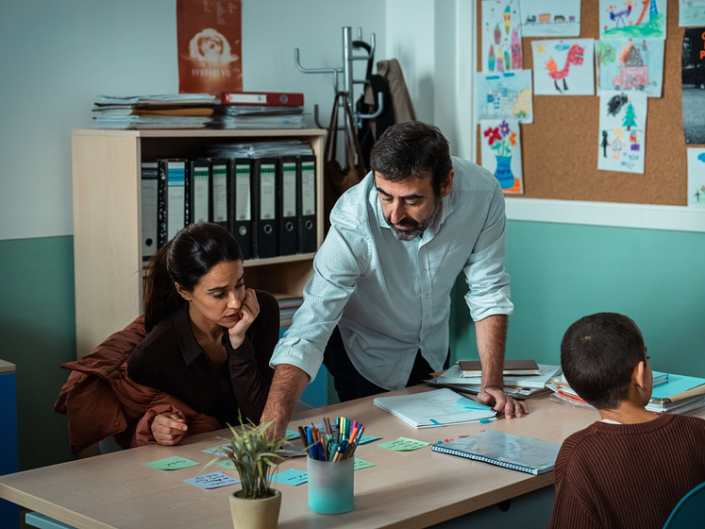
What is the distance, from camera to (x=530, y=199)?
343cm

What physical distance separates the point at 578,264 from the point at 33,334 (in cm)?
204

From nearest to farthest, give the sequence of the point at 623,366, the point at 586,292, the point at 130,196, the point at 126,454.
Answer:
1. the point at 623,366
2. the point at 126,454
3. the point at 130,196
4. the point at 586,292

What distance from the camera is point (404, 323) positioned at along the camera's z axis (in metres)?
2.33

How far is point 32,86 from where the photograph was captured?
2789 mm

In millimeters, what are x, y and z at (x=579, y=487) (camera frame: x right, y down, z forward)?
(359, 352, 1320)

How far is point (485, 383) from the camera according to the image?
2.15 meters

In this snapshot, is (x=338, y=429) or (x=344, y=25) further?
(x=344, y=25)

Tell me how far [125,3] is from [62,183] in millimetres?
689

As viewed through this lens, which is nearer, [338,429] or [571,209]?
[338,429]

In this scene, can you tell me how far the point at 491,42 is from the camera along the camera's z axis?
3.52 metres

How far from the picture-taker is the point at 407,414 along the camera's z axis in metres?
1.98

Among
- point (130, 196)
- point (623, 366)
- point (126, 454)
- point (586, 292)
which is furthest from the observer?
point (586, 292)

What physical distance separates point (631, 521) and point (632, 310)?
6.41 feet

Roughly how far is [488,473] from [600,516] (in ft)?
1.08

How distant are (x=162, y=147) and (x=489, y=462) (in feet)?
6.41

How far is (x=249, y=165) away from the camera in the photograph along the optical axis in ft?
9.95

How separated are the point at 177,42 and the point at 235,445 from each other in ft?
7.33

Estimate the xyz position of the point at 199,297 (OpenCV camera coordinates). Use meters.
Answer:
(-0.36, 0.08, 1.99)

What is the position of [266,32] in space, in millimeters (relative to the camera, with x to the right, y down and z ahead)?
(-348, -940, 3389)

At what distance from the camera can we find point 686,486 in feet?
4.28

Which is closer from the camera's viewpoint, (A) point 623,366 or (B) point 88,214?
(A) point 623,366

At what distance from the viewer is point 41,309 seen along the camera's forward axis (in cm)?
288
